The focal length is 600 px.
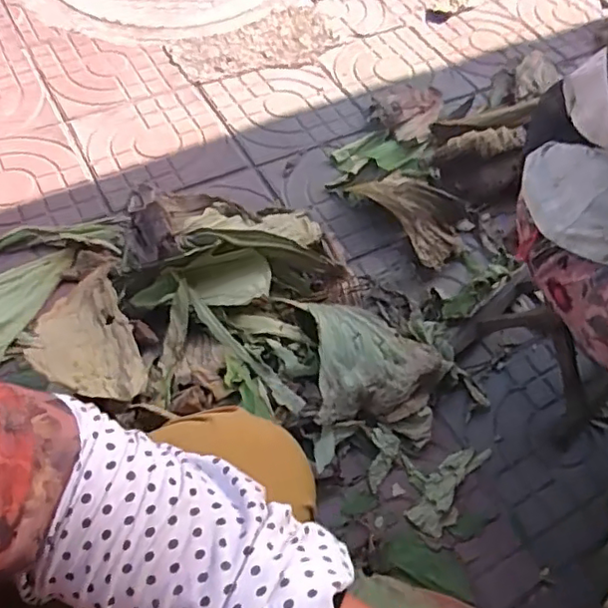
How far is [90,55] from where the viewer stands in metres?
1.474

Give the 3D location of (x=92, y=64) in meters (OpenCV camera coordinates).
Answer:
(-0.515, -0.583, 1.453)

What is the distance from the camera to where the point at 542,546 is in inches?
34.69

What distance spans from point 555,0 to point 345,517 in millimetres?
1708

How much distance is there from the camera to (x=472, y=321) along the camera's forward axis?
1.071 m

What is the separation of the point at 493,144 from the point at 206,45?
78.6cm

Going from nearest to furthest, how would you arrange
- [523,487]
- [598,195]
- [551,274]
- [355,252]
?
[598,195] < [551,274] < [523,487] < [355,252]

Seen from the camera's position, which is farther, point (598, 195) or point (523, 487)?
point (523, 487)

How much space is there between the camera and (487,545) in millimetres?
875

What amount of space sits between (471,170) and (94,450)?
1.095 m

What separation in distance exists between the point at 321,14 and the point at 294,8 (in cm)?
7.9

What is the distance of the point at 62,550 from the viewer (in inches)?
12.66

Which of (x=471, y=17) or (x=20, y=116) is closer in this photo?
(x=20, y=116)

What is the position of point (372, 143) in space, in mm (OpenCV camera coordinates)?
(152, -358, 1328)

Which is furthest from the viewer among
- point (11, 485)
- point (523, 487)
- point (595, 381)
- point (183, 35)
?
point (183, 35)

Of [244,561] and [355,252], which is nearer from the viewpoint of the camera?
[244,561]

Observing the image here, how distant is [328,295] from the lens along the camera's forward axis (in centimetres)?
105.6

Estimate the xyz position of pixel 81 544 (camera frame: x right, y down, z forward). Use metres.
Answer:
(-0.119, 0.129, 0.320)

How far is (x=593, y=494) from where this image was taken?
92.7 cm

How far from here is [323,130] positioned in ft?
4.560

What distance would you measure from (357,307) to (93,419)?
738 millimetres

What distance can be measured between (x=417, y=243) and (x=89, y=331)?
0.618 metres

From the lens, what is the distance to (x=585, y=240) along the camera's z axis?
2.141 ft
